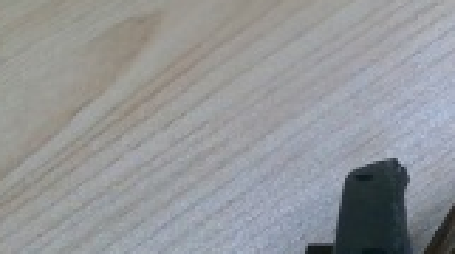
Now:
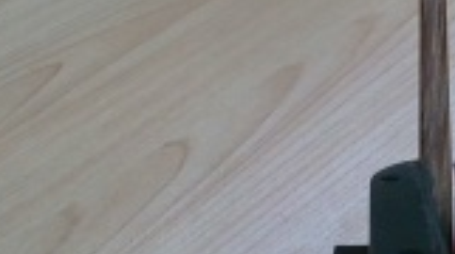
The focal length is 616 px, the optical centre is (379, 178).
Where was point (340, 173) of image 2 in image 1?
[192, 222]
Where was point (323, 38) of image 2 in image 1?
out of view
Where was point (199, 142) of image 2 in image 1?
out of view
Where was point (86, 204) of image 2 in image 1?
out of view
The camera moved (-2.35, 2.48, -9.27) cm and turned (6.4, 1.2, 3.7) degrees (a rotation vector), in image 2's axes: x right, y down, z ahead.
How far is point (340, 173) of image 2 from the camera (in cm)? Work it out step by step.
Same point in image 1: (192, 222)
Lens distortion: small
Without the rotation = (192, 222) rotated by (-6.4, -1.2, -3.7) degrees = (180, 305)
Shift in x = 180 - 340 = -160 px
Pixels from centre = 180 - 379 = -199 px
Depth = (focal length × move right - pixels from centre × move ahead) / shift = (616 × (-2.35) - (-199) × (-9.27)) / (-160) = (-1447.6 - 1844.73) / (-160) = -3292.33 / (-160) = 20.6 cm
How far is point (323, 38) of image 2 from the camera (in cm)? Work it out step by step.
Same point in image 1: out of view, so can't triangulate
Depth by eye ≈ 23.4 cm
